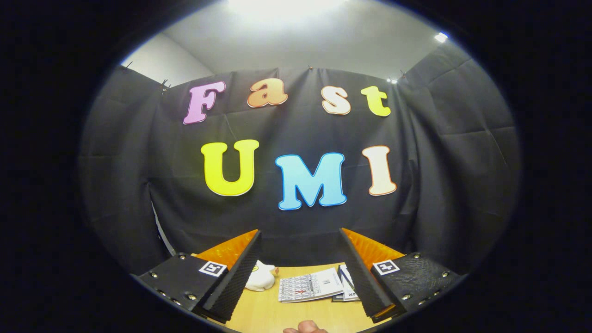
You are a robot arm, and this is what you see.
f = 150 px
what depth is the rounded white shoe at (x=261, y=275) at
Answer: It's about 0.425 meters away.
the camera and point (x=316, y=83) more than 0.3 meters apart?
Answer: yes
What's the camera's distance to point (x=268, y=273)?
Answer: That's 0.461 meters.
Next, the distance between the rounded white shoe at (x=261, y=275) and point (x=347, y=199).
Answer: My estimate is 0.557 meters.
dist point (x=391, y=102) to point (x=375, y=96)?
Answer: It comes to 0.127 meters.
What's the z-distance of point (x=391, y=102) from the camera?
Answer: 0.766 meters from the camera.
